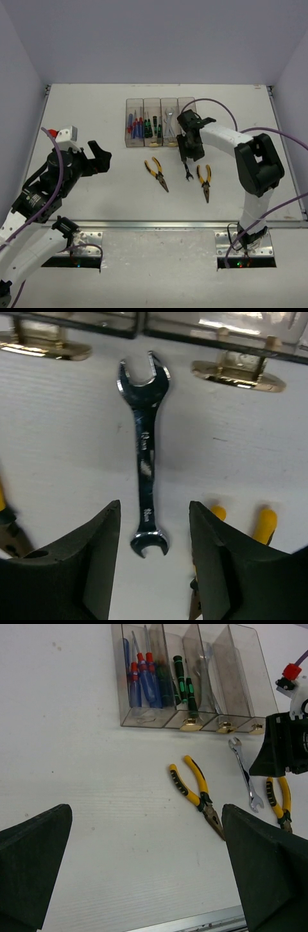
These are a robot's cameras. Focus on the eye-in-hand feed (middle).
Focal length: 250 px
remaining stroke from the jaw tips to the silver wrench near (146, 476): 2.5 centimetres
